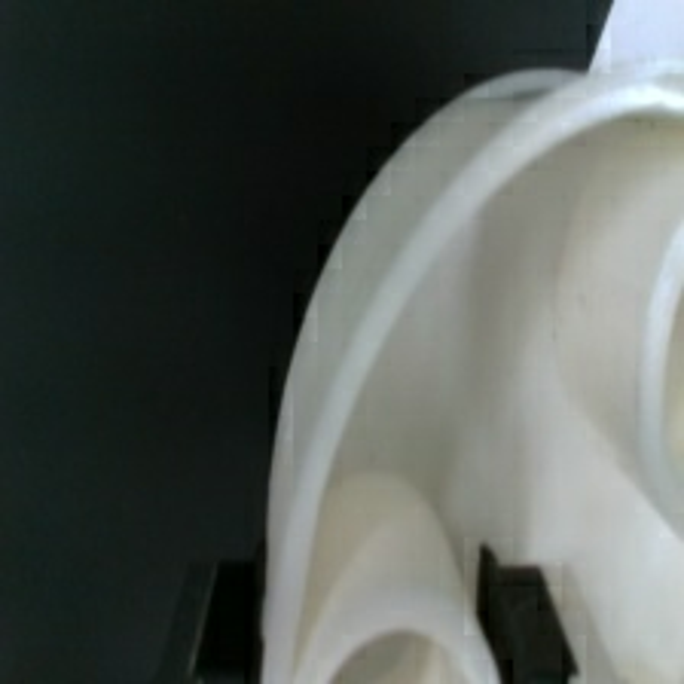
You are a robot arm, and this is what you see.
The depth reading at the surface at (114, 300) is 12.3 cm.
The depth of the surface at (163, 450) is 12.8 cm.
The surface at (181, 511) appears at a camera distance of 13.0 cm.
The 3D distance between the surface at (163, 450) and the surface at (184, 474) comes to 0.7 cm.
